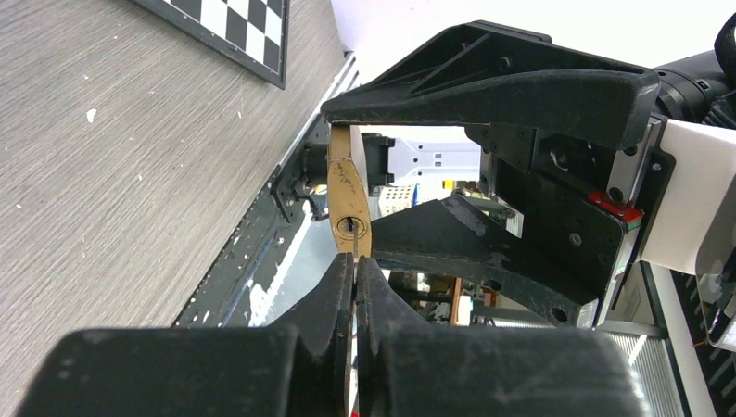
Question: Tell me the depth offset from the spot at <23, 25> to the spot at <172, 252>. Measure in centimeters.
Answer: 12.6

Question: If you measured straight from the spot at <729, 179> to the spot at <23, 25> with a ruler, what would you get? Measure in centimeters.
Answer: 37.4

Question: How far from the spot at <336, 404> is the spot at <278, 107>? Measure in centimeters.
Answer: 52.9

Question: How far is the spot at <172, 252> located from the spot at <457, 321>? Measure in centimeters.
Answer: 288.9

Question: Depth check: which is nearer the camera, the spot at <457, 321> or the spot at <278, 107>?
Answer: spot at <278, 107>

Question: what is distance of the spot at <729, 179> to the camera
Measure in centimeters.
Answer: 12.6

